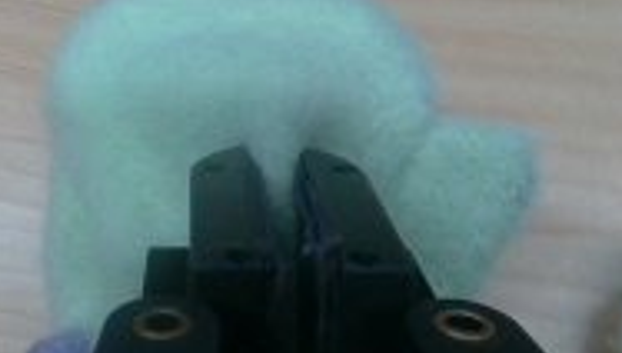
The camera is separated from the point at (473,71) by 21 centimetres.
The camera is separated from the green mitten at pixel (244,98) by 10 centimetres.
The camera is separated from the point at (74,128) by 10 centimetres.
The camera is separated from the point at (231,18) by 10 centimetres.
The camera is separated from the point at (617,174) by 19 centimetres.
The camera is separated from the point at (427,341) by 7 centimetres.
